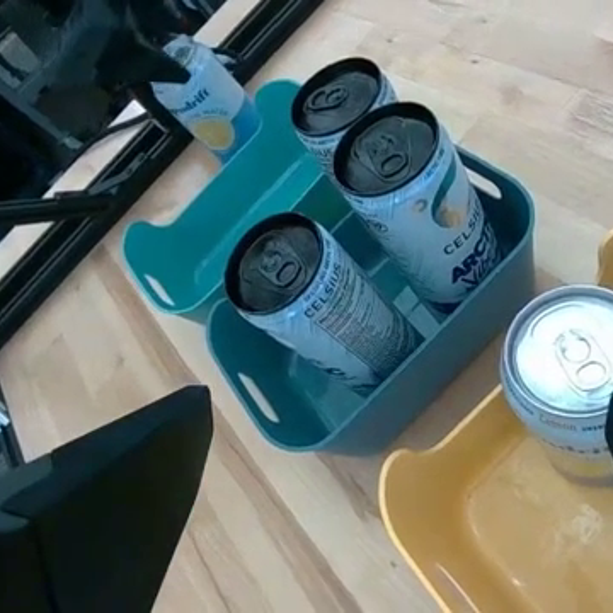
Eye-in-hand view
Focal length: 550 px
[request] Where should a robot be, left or right of the yellow tray at x=518, y=542, to push it away from the side edge of the picture it's nearest?
[reply] right
[request] Which side should I shove the yellow tray at x=518, y=542 from, left or right, so it slides out of the frame across the more distant side edge?
[reply] right
